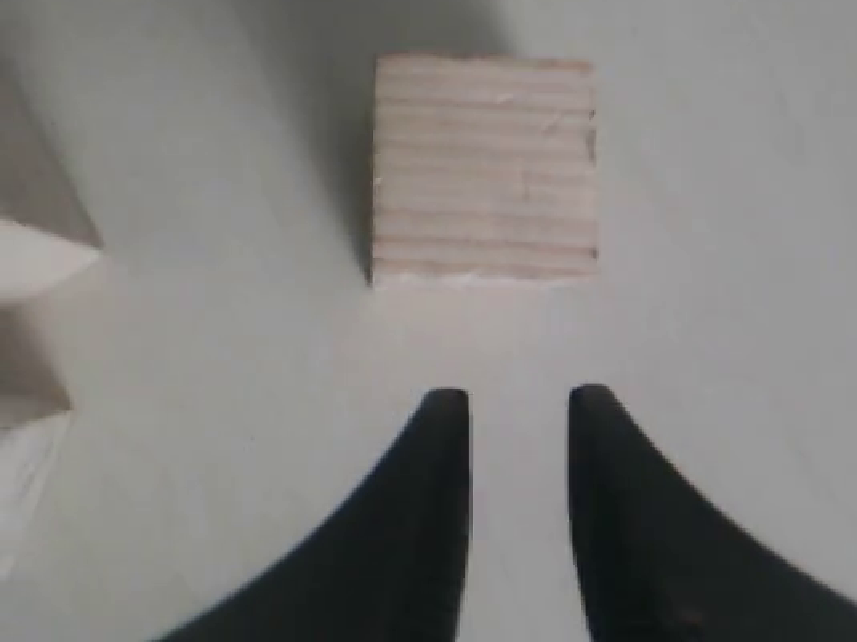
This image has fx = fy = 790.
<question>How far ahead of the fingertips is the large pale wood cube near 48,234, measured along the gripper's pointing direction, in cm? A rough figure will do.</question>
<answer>5 cm</answer>
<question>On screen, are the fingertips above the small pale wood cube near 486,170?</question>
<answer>no</answer>
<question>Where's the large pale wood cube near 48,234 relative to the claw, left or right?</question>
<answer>left</answer>
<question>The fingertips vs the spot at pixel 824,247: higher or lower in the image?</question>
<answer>lower</answer>
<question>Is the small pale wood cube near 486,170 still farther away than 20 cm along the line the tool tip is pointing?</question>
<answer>no</answer>
